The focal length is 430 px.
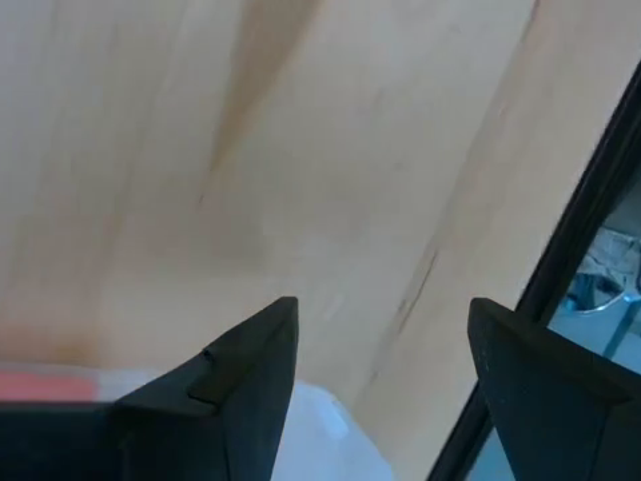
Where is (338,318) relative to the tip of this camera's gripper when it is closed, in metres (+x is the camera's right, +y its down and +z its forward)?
(-0.012, 0.006, 0.033)

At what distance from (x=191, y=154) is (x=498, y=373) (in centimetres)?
8.9

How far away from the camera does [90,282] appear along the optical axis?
11.6 centimetres

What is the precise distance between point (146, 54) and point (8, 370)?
88 millimetres

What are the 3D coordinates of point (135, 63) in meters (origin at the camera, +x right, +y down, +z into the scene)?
(-0.043, -0.041, 0.103)

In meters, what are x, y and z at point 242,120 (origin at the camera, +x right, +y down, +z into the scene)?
(-0.020, -0.031, 0.114)

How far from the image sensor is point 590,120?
5.71 inches

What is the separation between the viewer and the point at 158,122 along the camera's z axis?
0.108 m

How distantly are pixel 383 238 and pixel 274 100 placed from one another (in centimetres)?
5.3

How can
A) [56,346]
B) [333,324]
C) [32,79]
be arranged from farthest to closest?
1. [333,324]
2. [56,346]
3. [32,79]

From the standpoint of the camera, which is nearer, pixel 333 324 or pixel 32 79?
pixel 32 79

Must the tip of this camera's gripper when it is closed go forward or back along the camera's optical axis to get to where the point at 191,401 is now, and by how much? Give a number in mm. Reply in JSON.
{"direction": "back", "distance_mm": 49}

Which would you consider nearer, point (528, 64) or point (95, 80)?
point (95, 80)

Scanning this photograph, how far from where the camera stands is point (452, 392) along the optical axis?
168 mm

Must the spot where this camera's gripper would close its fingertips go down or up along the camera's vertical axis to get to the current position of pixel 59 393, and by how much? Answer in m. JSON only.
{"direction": "down", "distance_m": 0.021}

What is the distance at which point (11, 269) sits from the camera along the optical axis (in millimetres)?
110

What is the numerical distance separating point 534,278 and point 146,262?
0.136 metres

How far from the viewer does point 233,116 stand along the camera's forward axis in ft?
0.370

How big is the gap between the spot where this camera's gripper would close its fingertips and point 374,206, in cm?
3.9

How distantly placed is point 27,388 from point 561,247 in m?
0.177

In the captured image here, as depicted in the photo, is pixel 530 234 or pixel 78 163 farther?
pixel 530 234

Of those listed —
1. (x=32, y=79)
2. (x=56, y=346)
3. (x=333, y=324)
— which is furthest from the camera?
(x=333, y=324)

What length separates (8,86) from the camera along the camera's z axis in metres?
0.098

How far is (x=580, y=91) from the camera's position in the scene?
0.459 ft

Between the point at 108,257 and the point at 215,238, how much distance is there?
0.027 meters

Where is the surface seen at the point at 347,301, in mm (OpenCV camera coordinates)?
(9, 20, 140)

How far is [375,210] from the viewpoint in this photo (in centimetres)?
13.3
